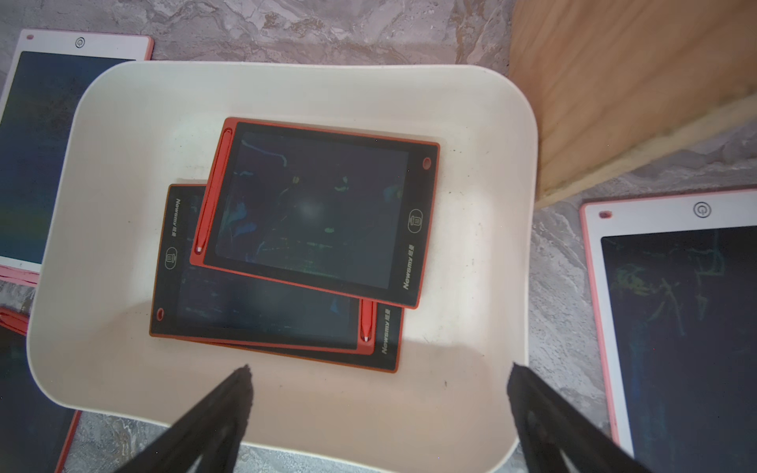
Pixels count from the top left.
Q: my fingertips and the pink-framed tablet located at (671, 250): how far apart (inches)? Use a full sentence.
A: From the fingertips, the distance to the pink-framed tablet located at (671, 250) comes to 11.1 inches.
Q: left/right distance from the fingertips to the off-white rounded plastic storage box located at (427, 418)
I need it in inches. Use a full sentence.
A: Measured sideways from the fingers, the position of the off-white rounded plastic storage box located at (427, 418) is 1.6 inches right.
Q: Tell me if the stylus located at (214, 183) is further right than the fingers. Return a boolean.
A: false
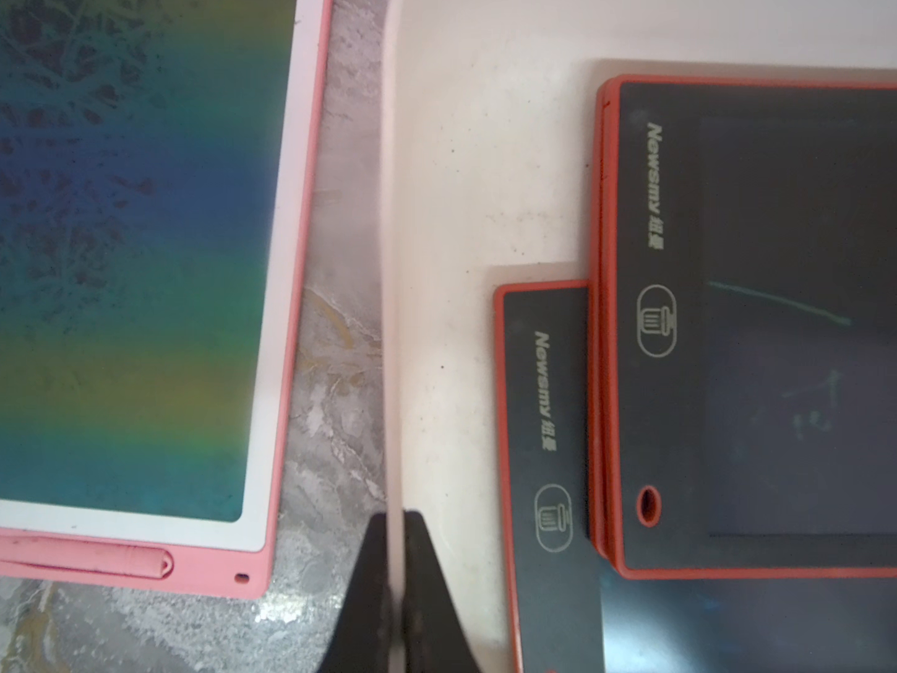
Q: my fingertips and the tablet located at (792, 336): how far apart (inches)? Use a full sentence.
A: From the fingertips, the distance to the tablet located at (792, 336) comes to 5.4 inches.
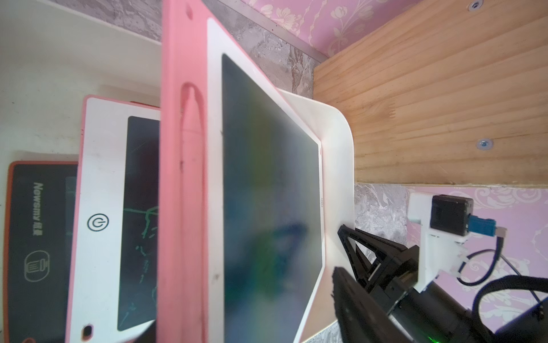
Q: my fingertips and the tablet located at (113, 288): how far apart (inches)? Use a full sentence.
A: From the fingertips, the distance to the tablet located at (113, 288) comes to 6.3 inches.
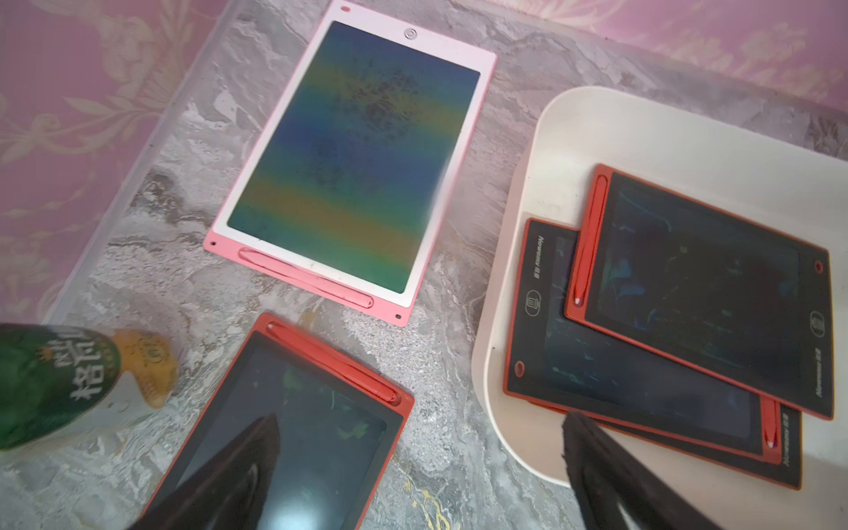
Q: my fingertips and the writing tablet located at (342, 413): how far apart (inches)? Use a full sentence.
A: From the fingertips, the distance to the writing tablet located at (342, 413) comes to 6.4 inches.
